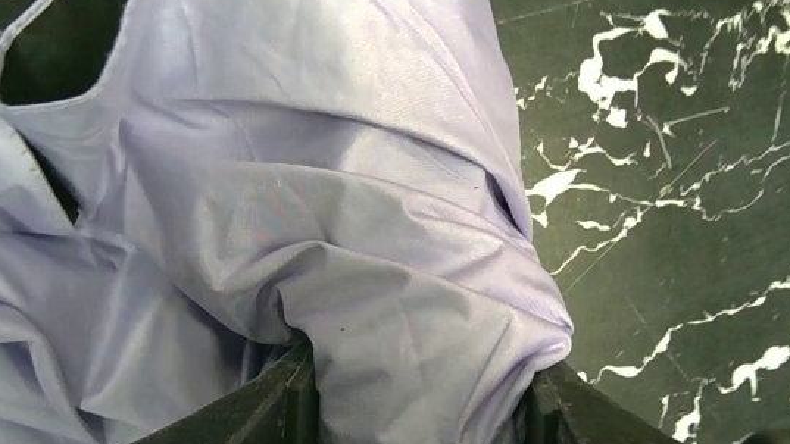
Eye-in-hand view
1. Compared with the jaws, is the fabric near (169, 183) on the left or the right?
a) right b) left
b
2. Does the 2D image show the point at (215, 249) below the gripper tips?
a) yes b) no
b
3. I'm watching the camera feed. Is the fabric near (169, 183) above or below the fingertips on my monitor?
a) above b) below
a
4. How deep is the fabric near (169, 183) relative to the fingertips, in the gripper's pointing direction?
7 mm.
